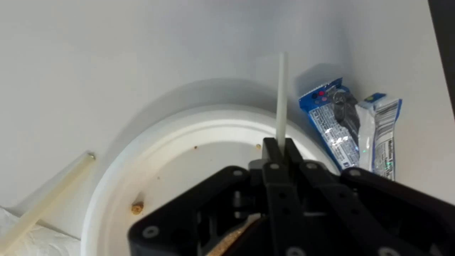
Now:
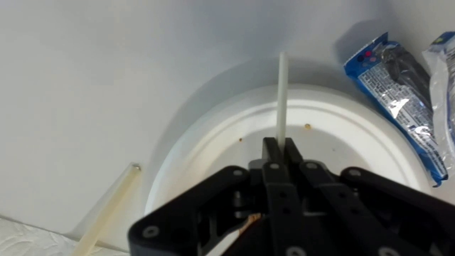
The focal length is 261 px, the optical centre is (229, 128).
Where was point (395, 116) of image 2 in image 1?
[333, 152]
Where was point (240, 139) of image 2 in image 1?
[195, 147]
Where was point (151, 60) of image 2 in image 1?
[125, 58]
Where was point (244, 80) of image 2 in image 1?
[209, 94]
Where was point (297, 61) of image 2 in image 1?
[261, 86]
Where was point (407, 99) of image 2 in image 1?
[345, 139]
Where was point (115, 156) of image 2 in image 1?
[72, 142]
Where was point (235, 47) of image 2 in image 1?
[207, 62]
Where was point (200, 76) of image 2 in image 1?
[170, 83]
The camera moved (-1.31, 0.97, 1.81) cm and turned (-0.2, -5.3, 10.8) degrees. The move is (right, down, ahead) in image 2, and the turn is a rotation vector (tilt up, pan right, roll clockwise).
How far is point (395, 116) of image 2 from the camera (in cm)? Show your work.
In image 1: (333, 152)
Lens distortion: small
Corrected for the turn = (333, 152) rotated by (0.2, 5.3, -10.8) degrees = (365, 129)
Disparity in x = 365 − 395 = -30 px
Pixels from centre = 365 − 229 = 136 px
Depth = (focal length × move right − pixels from centre × move ahead) ÷ disparity = (261 × (-1.31) − 136 × 1.81) ÷ (-30) = (-341.91 − 246.16) ÷ (-30) = -588.07 ÷ (-30) = 19.6 cm
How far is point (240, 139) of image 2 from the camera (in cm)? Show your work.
In image 1: (195, 147)
Lens distortion: small
Corrected for the turn = (195, 147) rotated by (0.2, 5.3, -10.8) degrees = (223, 150)
Disparity in x = 223 − 240 = -17 px
Pixels from centre = 223 − 229 = -6 px
Depth = (focal length × move right − pixels from centre × move ahead) ÷ disparity = (261 × (-1.31) − (-6) × 1.81) ÷ (-17) = (-341.91 − (-10.86)) ÷ (-17) = -331.05 ÷ (-17) = 19.5 cm
